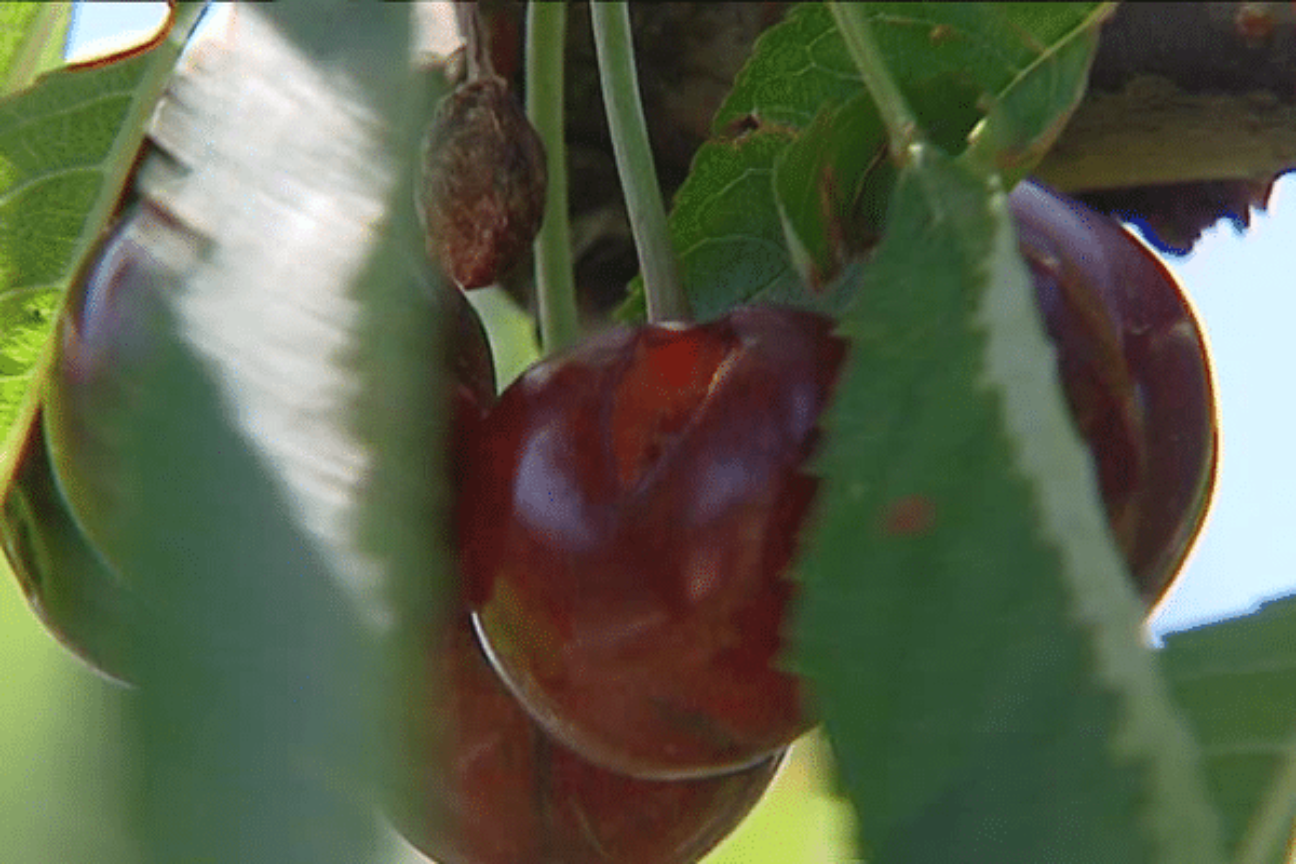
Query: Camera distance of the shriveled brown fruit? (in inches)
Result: 7 inches
